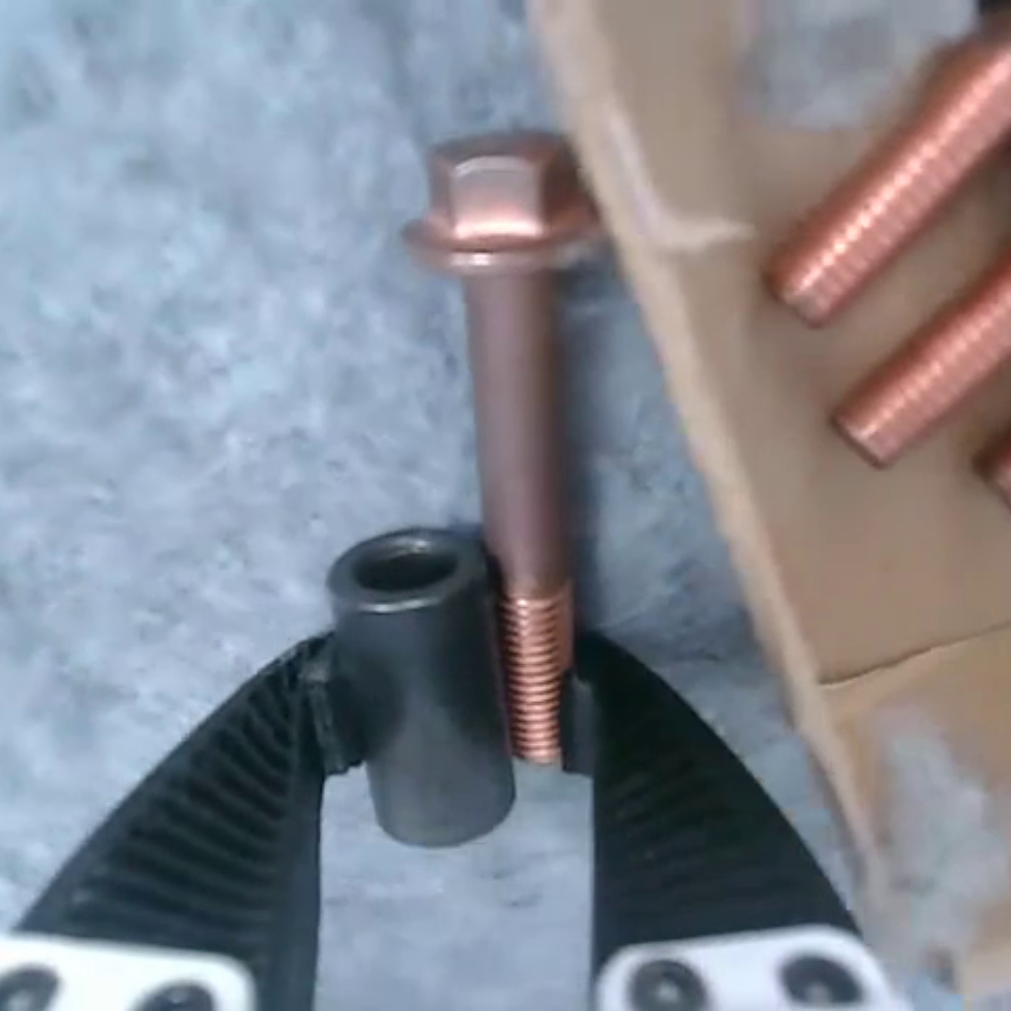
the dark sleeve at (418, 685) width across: 2.0 cm
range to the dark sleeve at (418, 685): 10.5 cm
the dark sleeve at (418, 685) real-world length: 3.7 cm
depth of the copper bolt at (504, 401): 10.0 cm
